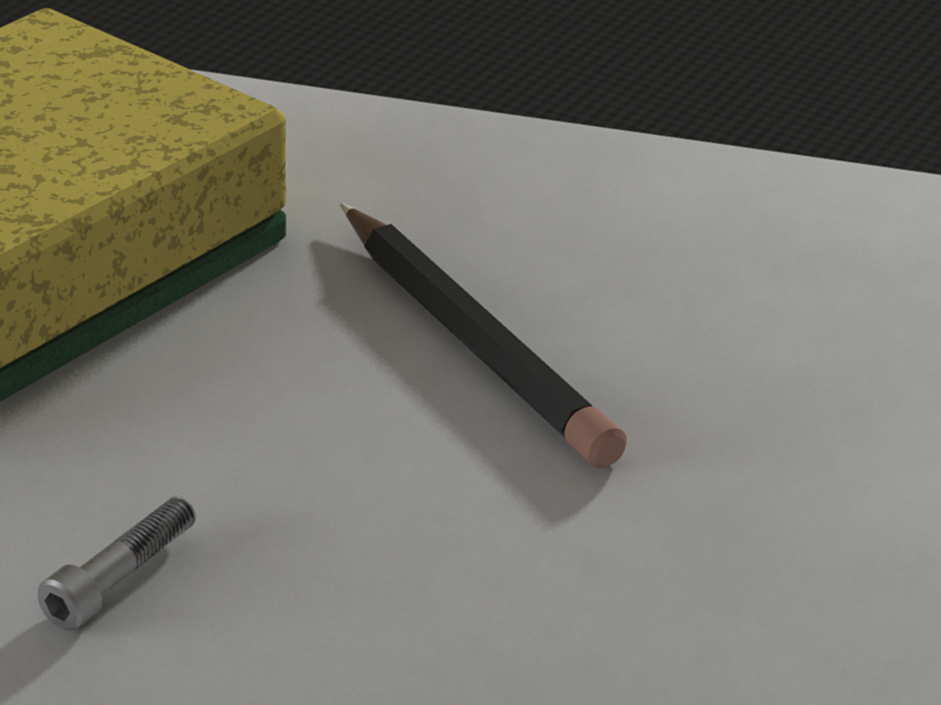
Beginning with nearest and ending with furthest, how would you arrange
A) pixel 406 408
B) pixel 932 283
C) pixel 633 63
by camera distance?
pixel 406 408, pixel 932 283, pixel 633 63

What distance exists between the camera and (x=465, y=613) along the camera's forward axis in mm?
466

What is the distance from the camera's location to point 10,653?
454mm

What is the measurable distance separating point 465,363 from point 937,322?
0.091 metres

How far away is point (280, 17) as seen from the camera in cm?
262.7

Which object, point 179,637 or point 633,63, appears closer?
point 179,637

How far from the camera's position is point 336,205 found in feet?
1.879

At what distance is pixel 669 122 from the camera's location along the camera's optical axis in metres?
2.484

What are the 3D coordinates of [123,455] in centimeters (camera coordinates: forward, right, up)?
(49.9, -6.0, -1.8)

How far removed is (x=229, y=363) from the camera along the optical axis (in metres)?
0.524

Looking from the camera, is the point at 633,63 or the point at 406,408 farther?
the point at 633,63

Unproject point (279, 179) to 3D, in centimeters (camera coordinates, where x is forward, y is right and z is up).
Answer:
(55.1, -3.6, 3.3)

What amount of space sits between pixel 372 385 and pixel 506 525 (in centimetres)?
4.8

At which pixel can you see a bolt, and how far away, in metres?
(110,565), 0.462 metres

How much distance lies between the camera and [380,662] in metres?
0.455

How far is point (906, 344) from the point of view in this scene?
21.11 inches
